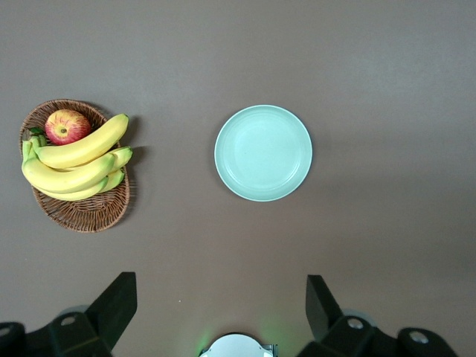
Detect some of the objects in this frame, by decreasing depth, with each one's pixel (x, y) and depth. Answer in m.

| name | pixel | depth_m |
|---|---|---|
| brown wicker basket | [98, 213] | 0.637 |
| turquoise plate | [262, 152] | 0.608 |
| yellow banana | [115, 178] | 0.571 |
| yellow banana | [123, 155] | 0.550 |
| yellow banana | [96, 188] | 0.548 |
| red apple | [64, 126] | 0.530 |
| yellow banana | [97, 143] | 0.526 |
| yellow banana | [39, 175] | 0.521 |

